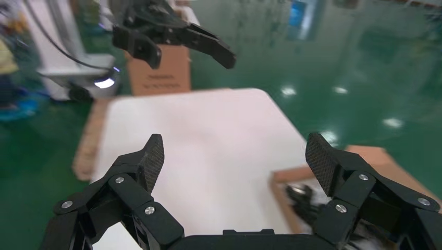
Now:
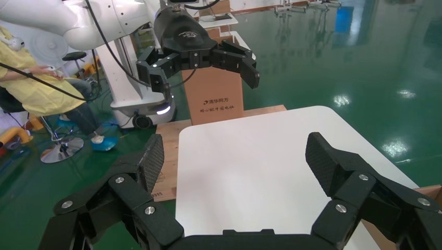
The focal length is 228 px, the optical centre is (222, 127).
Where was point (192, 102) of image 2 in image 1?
[135, 77]
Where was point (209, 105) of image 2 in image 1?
[154, 81]
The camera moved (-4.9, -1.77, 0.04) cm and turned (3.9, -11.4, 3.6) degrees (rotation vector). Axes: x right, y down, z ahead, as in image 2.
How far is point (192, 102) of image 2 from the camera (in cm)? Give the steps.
Same point in image 1: (135, 77)
Lens distortion: small
Corrected for the turn = (135, 77) rotated by (-3.9, 11.4, -3.6) degrees = (182, 99)
Parallax in x = 182 - 192 = -10 px
Pixels from centre = 182 - 222 = -40 px
Depth = (focal length * move right - pixels from centre * move ahead) / parallax = (228 * (-4.9) - (-40) * 0.04) / (-10) = (-1117.2 - (-1.6)) / (-10) = -1115.6 / (-10) = 111.6 cm
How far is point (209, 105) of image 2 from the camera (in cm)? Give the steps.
Same point in image 1: (154, 81)
Lens distortion: small
Corrected for the turn = (154, 81) rotated by (-3.9, 11.4, -3.6) degrees = (200, 101)
Parallax in x = 200 - 209 = -9 px, too small to triangulate
Depth ~ 112.6 cm
